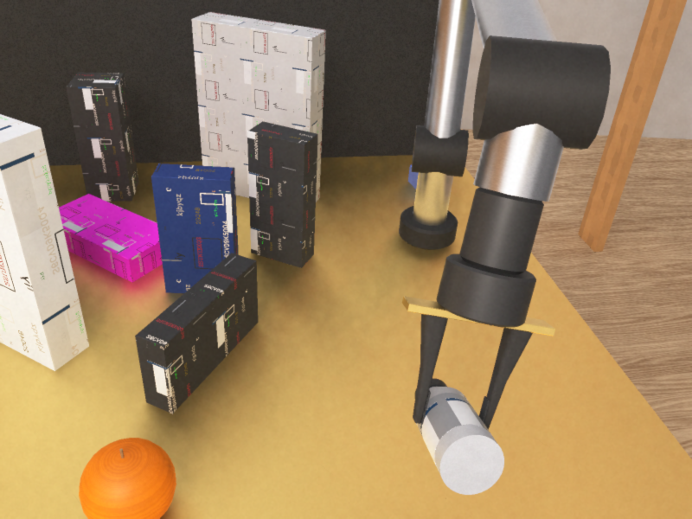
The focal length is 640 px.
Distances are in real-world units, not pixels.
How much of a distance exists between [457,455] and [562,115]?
0.237 metres

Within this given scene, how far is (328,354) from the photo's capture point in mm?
786

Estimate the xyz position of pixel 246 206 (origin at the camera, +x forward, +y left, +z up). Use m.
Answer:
(1.080, 0.168, 0.090)

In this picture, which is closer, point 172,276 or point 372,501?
point 372,501

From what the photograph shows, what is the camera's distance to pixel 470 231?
451 mm

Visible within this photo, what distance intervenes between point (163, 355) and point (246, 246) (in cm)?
35.4

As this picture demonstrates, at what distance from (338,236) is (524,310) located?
0.588m

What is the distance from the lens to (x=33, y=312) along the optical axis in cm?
69.3

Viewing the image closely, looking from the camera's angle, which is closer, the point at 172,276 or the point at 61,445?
the point at 61,445

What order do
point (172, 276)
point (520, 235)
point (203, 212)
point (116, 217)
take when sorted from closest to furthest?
point (520, 235) < point (203, 212) < point (172, 276) < point (116, 217)

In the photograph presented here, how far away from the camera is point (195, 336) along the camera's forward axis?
27.19 inches

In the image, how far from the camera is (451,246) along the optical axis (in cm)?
101.1

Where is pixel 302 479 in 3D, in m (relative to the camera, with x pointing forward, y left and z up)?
(0.632, 0.043, -0.219)

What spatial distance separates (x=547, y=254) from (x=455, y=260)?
2464 millimetres

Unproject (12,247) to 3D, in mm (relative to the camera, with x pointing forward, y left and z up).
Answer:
(649, 340, 12)

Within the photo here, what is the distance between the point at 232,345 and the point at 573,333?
0.447 meters

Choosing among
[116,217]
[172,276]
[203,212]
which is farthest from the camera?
[116,217]

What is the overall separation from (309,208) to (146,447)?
1.410ft

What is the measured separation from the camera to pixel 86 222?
932mm

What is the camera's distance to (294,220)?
0.896 m

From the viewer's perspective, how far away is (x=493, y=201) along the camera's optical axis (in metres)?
0.436

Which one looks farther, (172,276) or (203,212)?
(172,276)

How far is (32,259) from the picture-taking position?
0.656 metres
